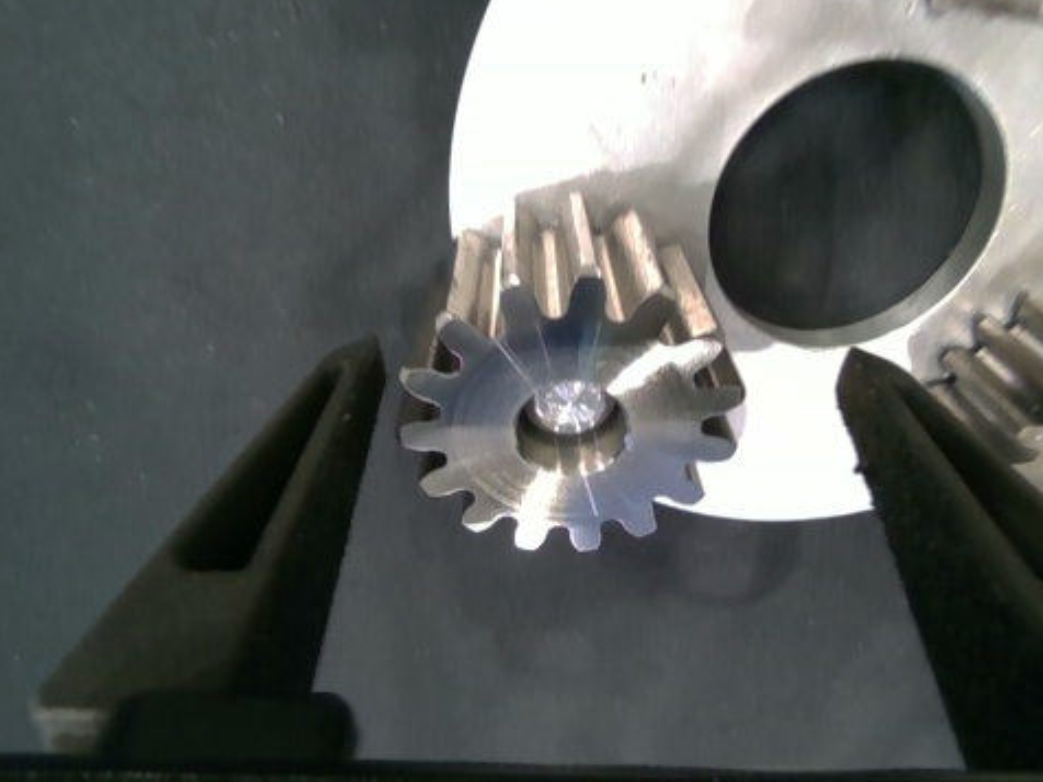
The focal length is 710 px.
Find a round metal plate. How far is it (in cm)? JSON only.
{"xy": [623, 84], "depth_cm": 11.1}
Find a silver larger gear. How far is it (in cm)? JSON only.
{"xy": [583, 399], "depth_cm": 11.0}
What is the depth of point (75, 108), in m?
0.120
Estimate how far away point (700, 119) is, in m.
0.115
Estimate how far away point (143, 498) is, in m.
0.163
